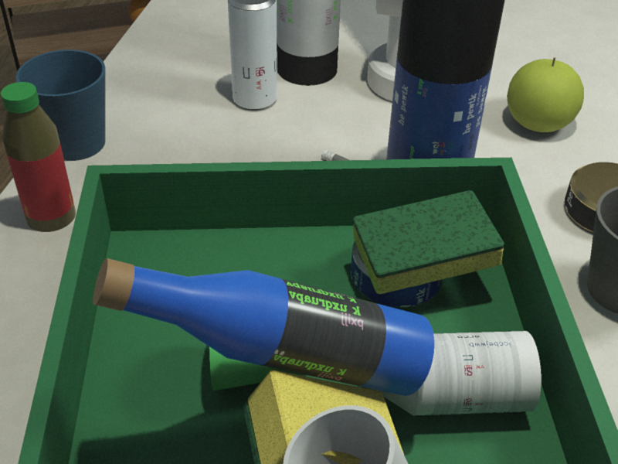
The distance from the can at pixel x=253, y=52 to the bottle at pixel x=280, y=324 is 18.1 inches.
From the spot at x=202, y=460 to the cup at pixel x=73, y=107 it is 15.8 inches.
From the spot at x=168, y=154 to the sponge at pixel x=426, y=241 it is 13.2 inches.
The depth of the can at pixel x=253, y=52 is 35.6 inches.
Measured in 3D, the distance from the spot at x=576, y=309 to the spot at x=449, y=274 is 5.2 inches.
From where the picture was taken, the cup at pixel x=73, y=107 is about 32.7 inches away.
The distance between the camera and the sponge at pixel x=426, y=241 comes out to 27.5 inches.
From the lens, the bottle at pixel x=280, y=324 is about 20.7 inches away.
